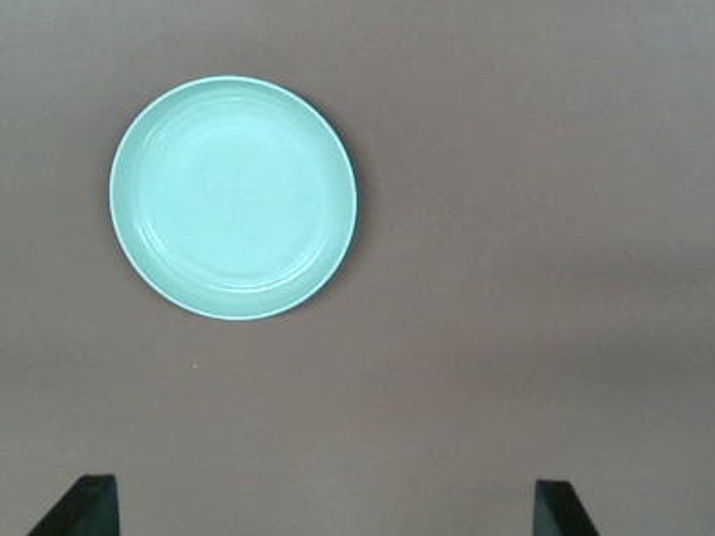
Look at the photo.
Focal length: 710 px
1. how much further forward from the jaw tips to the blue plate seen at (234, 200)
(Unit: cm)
~43.5 centimetres
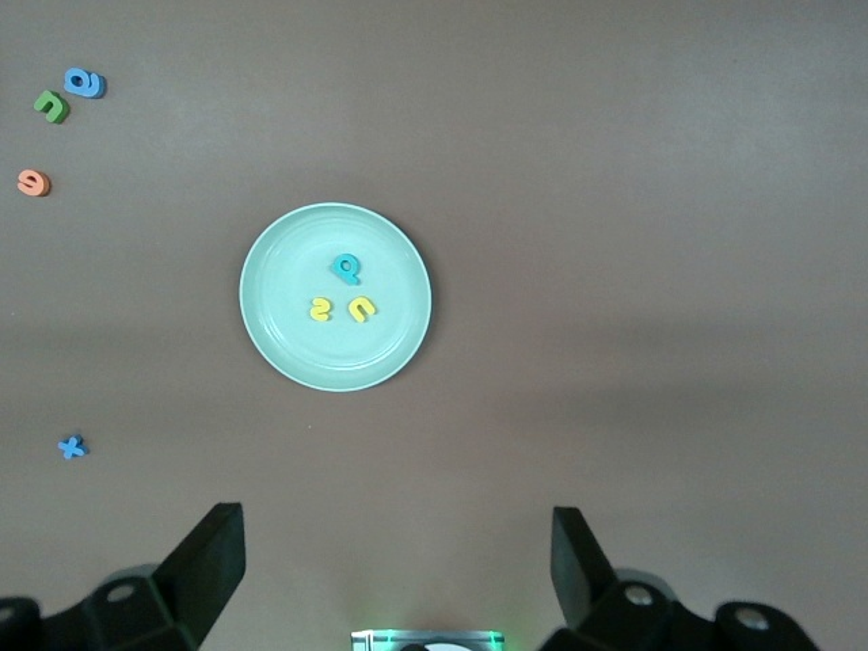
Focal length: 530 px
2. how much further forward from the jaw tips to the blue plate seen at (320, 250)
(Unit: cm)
~40.1 centimetres
